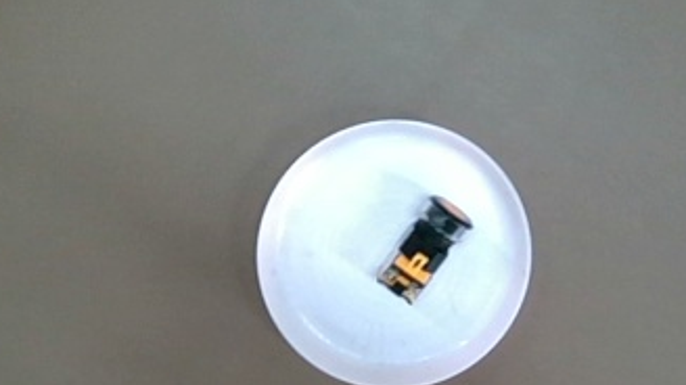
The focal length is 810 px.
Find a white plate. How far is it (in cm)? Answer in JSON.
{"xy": [348, 199], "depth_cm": 55.5}
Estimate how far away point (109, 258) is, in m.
0.58
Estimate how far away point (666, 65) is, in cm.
53.1
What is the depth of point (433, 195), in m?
0.55
